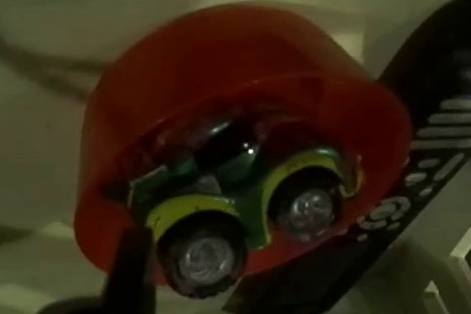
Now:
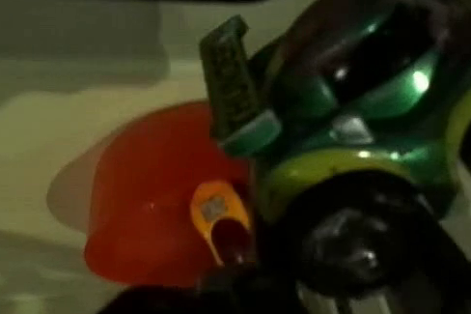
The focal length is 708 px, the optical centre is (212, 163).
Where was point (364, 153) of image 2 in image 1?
moved
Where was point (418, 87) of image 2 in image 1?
moved
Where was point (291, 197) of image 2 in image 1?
moved
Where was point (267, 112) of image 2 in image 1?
moved
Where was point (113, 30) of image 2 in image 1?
out of view
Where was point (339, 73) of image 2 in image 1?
moved
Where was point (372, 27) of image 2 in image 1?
moved
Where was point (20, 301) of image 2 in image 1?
out of view
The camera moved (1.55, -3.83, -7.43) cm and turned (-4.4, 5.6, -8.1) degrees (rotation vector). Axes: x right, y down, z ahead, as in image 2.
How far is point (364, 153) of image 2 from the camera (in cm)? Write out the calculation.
In image 1: it moved, so can't triangulate
Estimated depth ≈ 14.1 cm
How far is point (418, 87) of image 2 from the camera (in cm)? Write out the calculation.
In image 1: it moved, so can't triangulate
Estimated depth ≈ 14.0 cm
